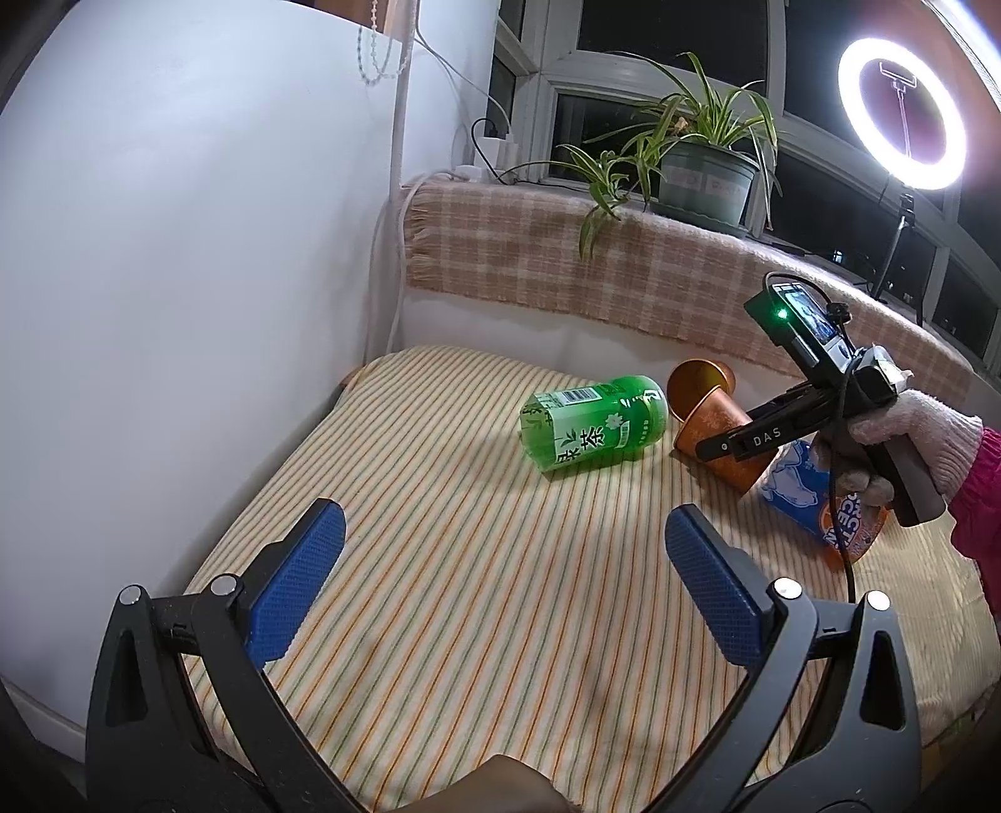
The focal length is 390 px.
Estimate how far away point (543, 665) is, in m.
0.170
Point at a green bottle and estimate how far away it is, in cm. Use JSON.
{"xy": [568, 427], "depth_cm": 27.9}
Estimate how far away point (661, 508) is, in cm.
27.9
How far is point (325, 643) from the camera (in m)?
0.163
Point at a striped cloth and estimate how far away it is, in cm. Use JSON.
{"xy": [665, 277], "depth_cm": 38.1}
